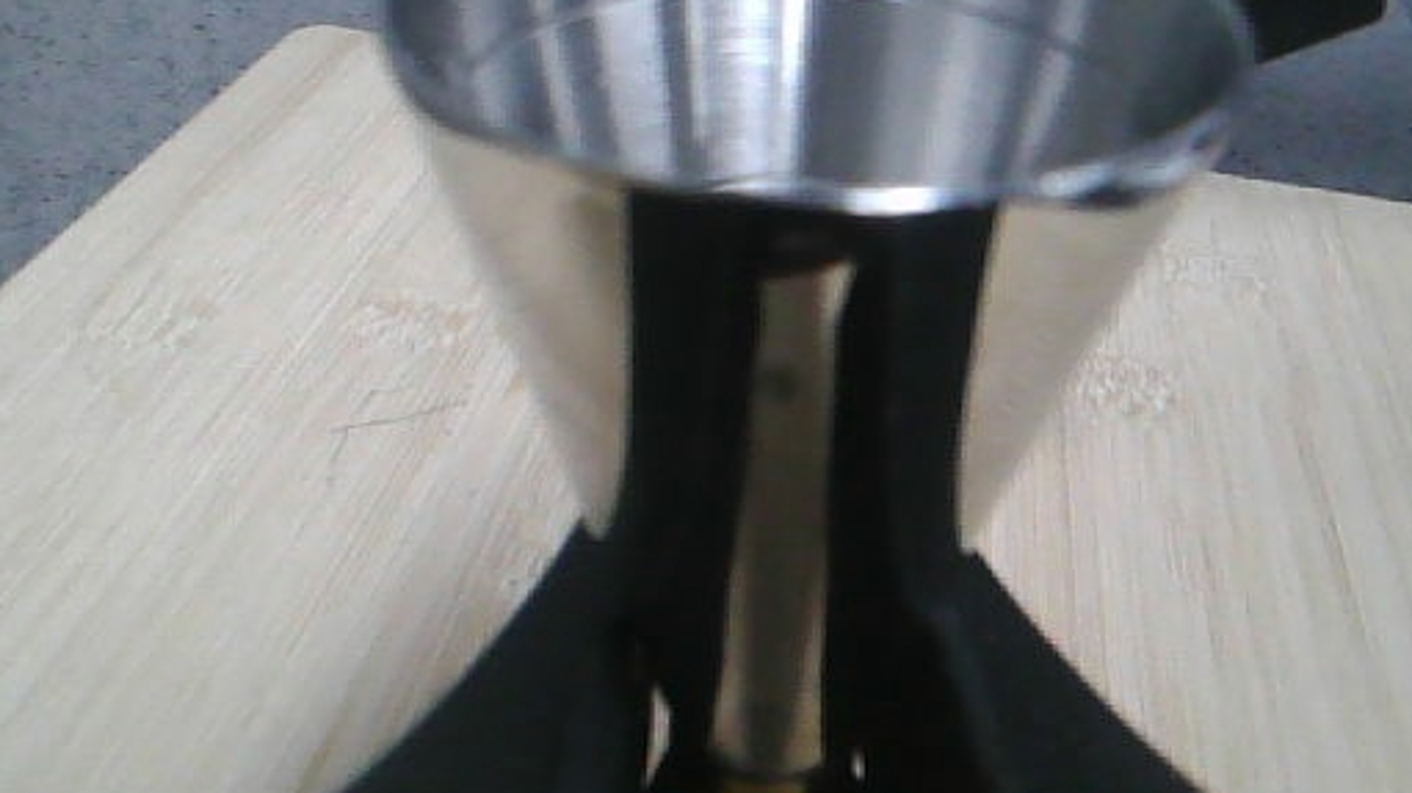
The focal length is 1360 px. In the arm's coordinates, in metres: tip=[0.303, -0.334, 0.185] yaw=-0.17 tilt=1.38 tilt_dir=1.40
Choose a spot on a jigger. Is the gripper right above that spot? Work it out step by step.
Jigger: pixel (813, 150)
Going straight down, the gripper lands at: (764, 591)
Offset right in the picture ≈ 0.001 m
Offset up in the picture ≈ 0.000 m
Picture right, in the arm's axes = (cos(yaw), sin(yaw)) = (cos(-0.17), sin(-0.17)) = (0.986, -0.169)
Picture up, in the arm's axes = (-sin(yaw), cos(yaw)) = (0.169, 0.986)
Move = offset right * picture right + offset up * picture up = 0.001 * (0.986, -0.169) + 0.000 * (0.169, 0.986) = (0.001, 0.000) m
Goal = tip + move = (0.303, -0.334) + (0.001, 0.000) = (0.304, -0.334) m
Length of the move = sqrt(0.001^2 + 0.000^2) = 0.001 m
Lined up (within 0.02 m)? 0.001 < 0.02, so yes
